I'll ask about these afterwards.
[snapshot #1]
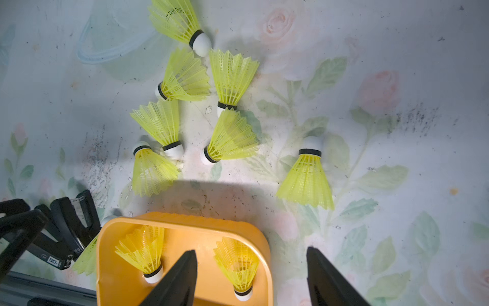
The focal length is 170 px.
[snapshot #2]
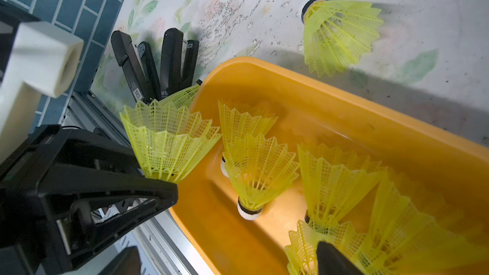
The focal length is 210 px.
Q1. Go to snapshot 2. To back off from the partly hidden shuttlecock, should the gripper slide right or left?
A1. Left.

